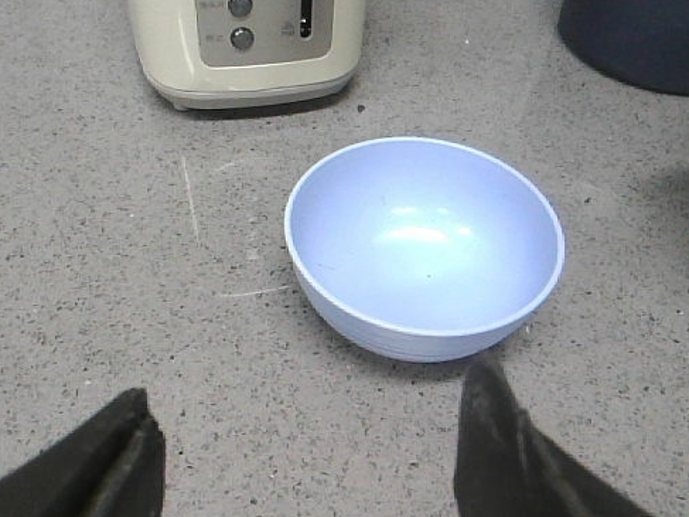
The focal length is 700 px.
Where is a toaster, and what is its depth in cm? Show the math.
Location: (221, 43)
Opposite edges: (136, 43), (361, 43)
Size in pixels = 361 - 136 = 225 px
True size ~ 14.4 cm
Depth = focal length * true size / size in pixels = 700 * 14.4 / 225 = 44.8 cm
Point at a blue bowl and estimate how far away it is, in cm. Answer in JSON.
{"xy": [426, 247], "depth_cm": 38.8}
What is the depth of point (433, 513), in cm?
29.9
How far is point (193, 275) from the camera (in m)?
0.381
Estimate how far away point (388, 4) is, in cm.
57.8
